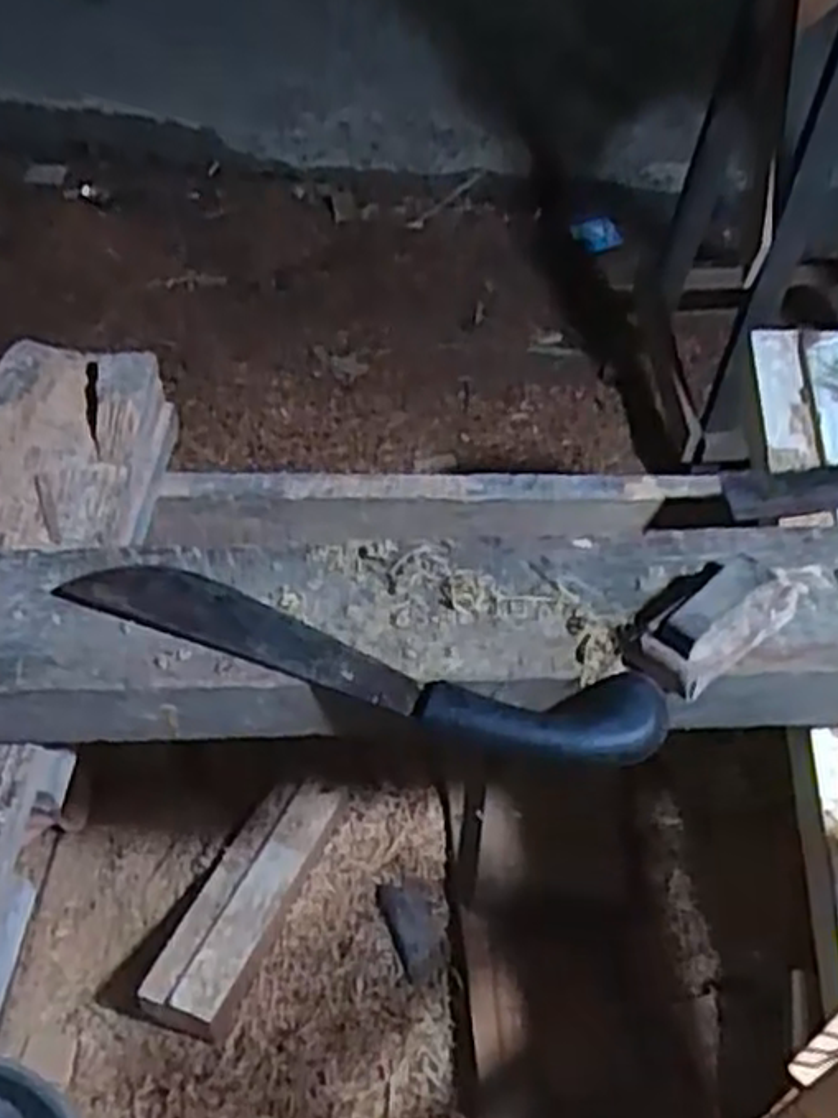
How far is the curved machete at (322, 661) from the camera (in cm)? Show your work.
Opposite edges: (55, 597), (668, 734)
Real size ≈ 37.6 cm
Size in the image = √((668 − 55)² + (734 − 597)²) = 628 px
Focal length ≈ 1070 px
Depth = focal length × real size ÷ size in the image = 1070 × 37.6 ÷ 628 = 64.1 cm
